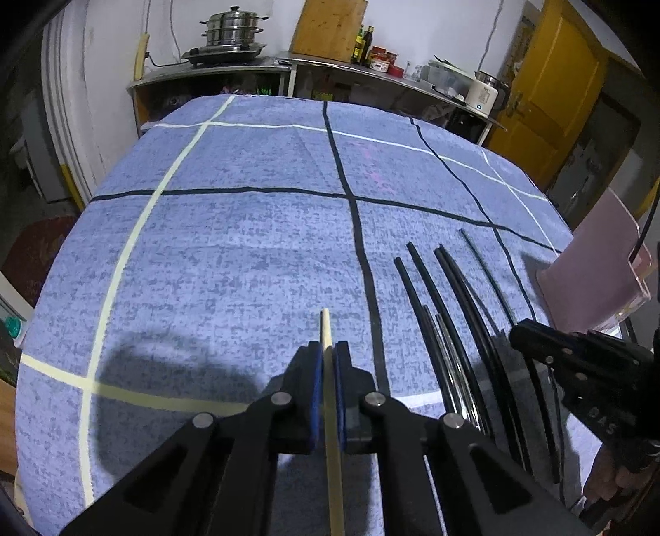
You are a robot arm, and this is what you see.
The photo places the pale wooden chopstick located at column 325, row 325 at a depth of 134 mm.
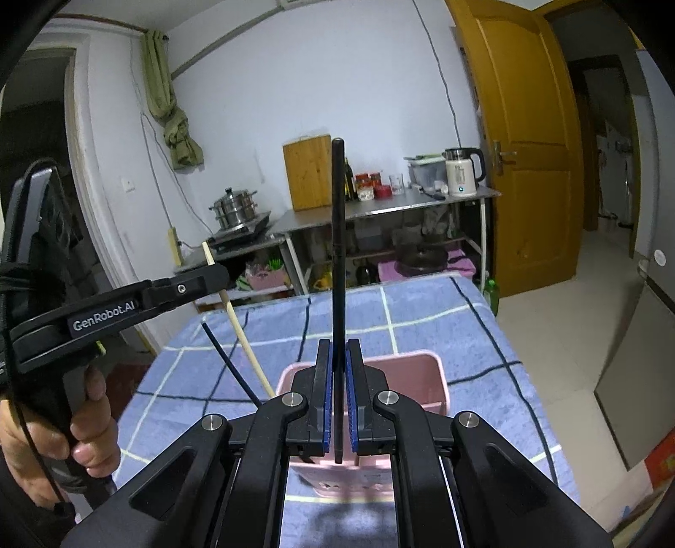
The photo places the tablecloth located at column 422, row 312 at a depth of 482 mm.
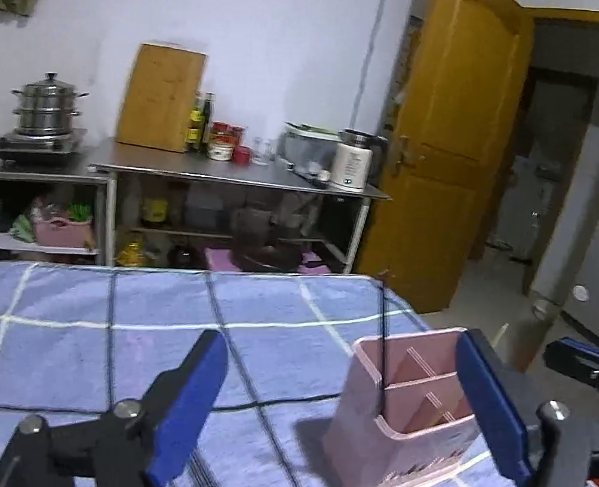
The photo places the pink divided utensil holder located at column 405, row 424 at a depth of 327 mm.
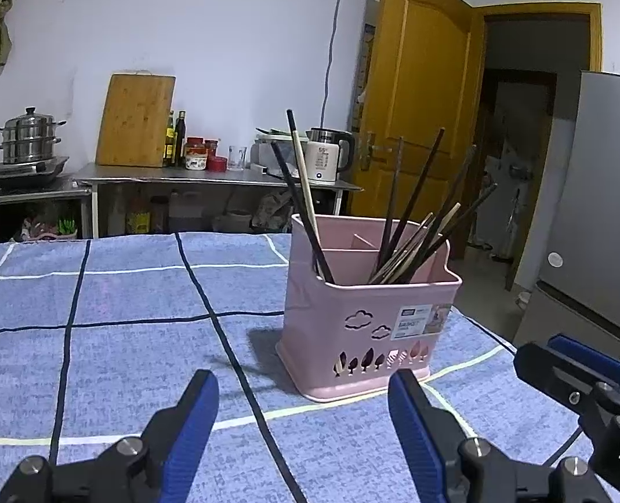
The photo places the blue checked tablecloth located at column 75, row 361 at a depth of 268 mm.
